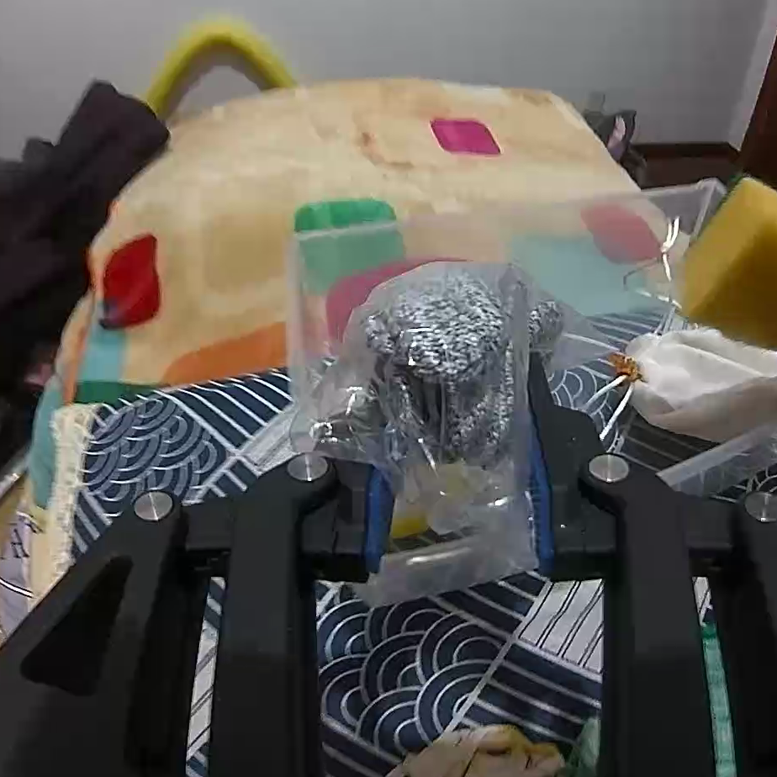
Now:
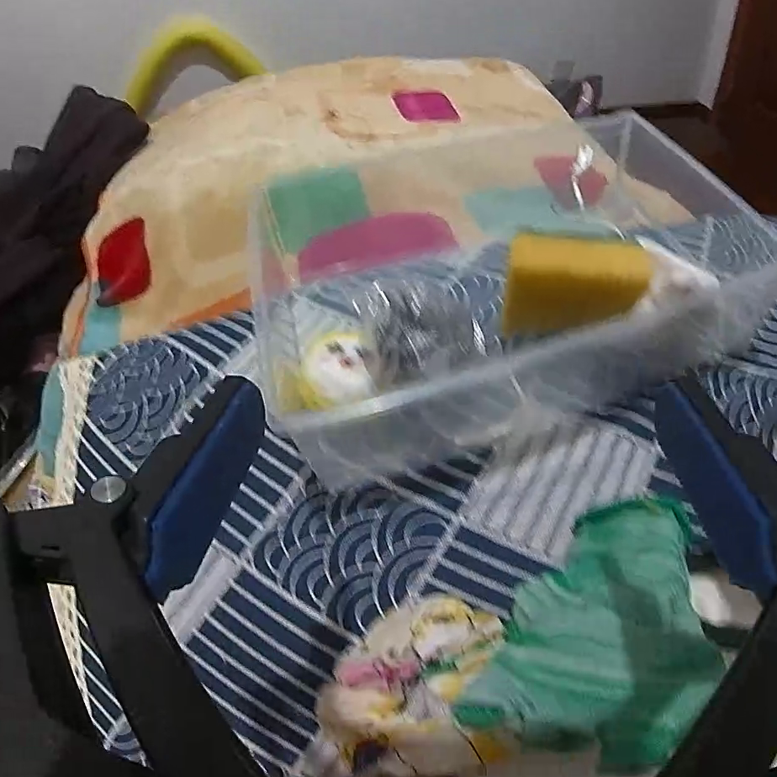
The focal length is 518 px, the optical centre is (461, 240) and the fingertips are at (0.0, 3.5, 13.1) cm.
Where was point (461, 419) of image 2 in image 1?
[522, 536]
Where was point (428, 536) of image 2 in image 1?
[477, 655]
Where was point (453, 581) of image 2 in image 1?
[504, 703]
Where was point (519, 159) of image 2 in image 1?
[565, 208]
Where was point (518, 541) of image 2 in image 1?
[574, 660]
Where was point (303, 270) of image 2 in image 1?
[332, 317]
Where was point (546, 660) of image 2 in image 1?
out of view
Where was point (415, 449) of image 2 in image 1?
[467, 567]
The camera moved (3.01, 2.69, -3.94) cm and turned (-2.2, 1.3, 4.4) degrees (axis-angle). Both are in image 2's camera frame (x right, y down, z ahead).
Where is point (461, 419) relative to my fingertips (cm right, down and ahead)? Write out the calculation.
Match in image 1: (522, 536)
Lens distortion: too large to triangulate
Depth by eye ≈ 19.9 cm
Right of the camera ≈ 0.0 cm
Down from the camera ≈ 7.2 cm
Offset = (right, down, depth) - fingertips = (0.0, 7.2, 19.9) - (0.0, 3.5, 13.1) = (0.0, 3.7, 6.8) cm
Between the fingers? no
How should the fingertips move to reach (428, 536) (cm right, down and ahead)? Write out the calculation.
Match in image 1: (477, 655)
Lens distortion: too large to triangulate
Depth by eye ≈ 20.2 cm
Right of the camera ≈ -1.4 cm
Down from the camera ≈ 13.1 cm
Offset = (right, down, depth) - fingertips = (-1.4, 13.1, 20.2) - (0.0, 3.5, 13.1) = (-1.4, 9.6, 7.1) cm
Between the fingers? no
